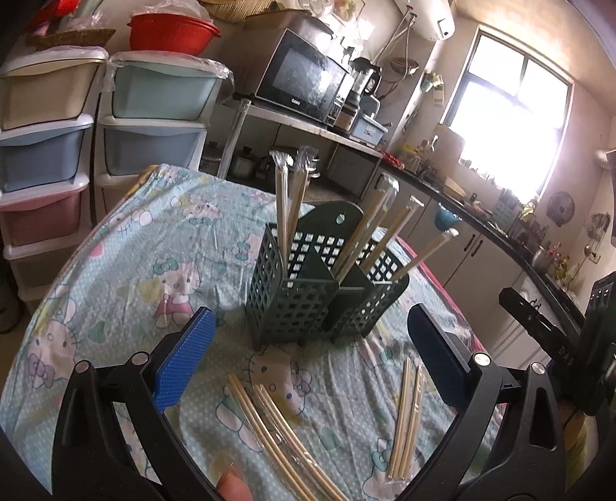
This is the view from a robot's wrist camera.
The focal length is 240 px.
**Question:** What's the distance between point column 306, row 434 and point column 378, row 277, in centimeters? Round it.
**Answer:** 23 cm.

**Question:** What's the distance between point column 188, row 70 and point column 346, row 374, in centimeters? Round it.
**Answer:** 69 cm.

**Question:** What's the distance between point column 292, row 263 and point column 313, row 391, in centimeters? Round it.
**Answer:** 15 cm.

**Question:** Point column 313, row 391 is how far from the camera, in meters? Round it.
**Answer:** 0.23 m.

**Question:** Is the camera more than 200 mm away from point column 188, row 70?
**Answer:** Yes.

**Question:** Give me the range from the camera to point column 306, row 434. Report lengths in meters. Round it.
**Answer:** 0.18 m.

